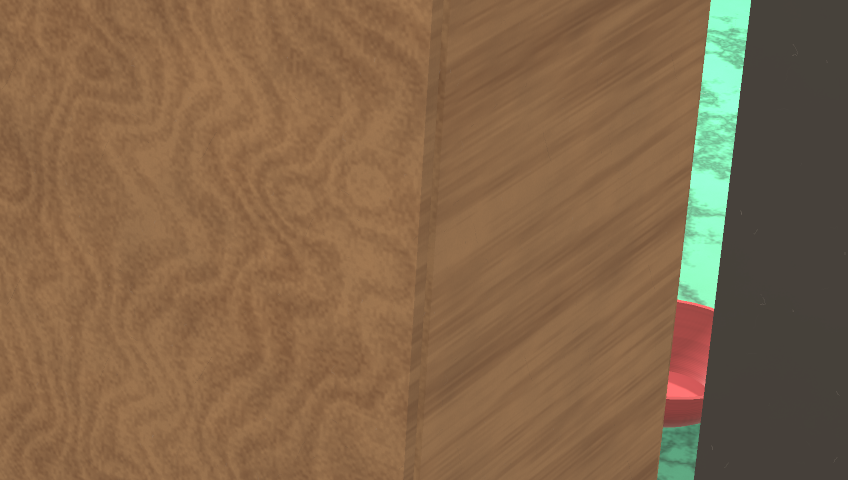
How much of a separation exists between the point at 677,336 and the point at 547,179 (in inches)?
15.62

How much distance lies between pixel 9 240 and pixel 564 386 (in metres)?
0.282

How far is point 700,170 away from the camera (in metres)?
1.913

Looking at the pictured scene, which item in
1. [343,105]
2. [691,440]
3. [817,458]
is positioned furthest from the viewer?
[691,440]

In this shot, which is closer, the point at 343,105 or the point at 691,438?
the point at 343,105

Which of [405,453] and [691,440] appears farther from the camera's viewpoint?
[691,440]

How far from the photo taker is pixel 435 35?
1.173m

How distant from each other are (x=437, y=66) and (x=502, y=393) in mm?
206

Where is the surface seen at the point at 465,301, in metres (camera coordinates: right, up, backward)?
(0.019, -0.028, -1.263)

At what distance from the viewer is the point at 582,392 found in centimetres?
140.1

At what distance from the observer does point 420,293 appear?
1.232 metres

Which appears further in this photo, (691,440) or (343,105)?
(691,440)

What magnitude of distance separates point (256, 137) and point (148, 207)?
0.083 metres

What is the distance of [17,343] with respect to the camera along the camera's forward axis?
1390mm

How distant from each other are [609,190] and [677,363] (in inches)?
13.05

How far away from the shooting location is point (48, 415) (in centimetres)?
139.7

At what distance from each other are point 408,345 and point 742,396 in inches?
7.96

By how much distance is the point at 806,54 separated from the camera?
1.271m

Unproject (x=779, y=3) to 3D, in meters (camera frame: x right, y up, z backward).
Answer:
(0.161, 0.107, -1.262)

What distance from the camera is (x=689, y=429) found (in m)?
1.615

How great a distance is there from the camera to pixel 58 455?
1404mm

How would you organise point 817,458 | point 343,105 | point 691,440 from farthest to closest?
point 691,440
point 817,458
point 343,105

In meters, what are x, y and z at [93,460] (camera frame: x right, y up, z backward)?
(-0.164, -0.110, -1.390)
